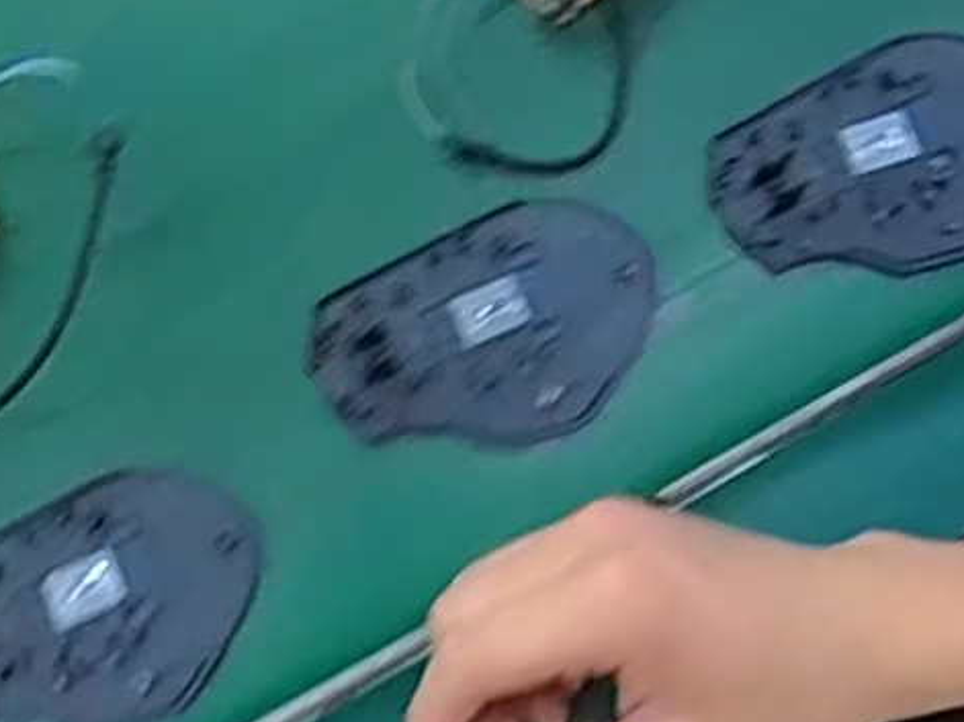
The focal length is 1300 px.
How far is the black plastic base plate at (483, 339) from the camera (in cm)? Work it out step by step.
Endpoints: (337, 418), (654, 260)
Real size ≈ 11.3 cm
Size in pixels = √((654 − 337)² + (418 − 260)²) = 354 px
Distance = focal length × real size / size in pixels = 1300 × 11.3 / 354 = 41.5 cm
